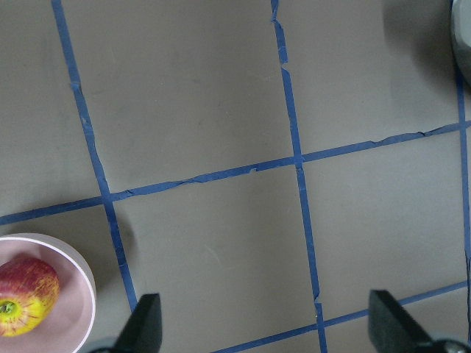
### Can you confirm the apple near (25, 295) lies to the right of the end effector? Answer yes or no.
No.

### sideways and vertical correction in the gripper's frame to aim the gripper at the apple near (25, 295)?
Go 22.1 cm to the left and 7.4 cm down.

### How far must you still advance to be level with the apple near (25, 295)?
16.8 cm or so.

